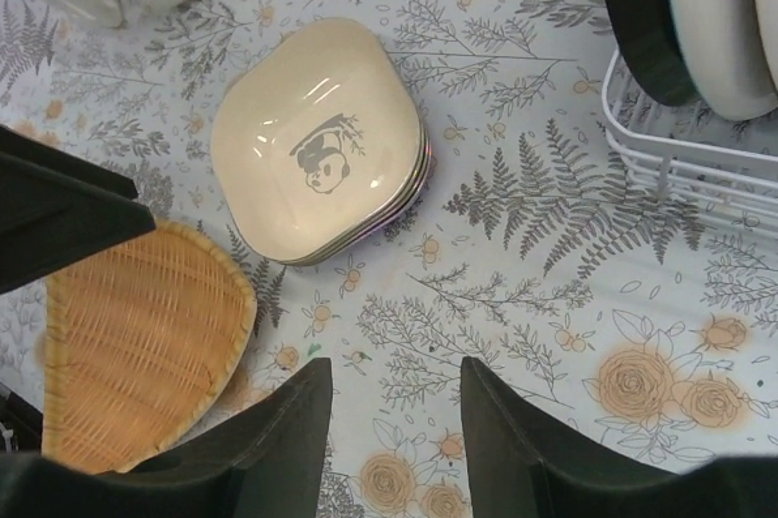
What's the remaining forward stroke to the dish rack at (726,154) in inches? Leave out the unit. 3.3
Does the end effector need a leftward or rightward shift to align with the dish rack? right
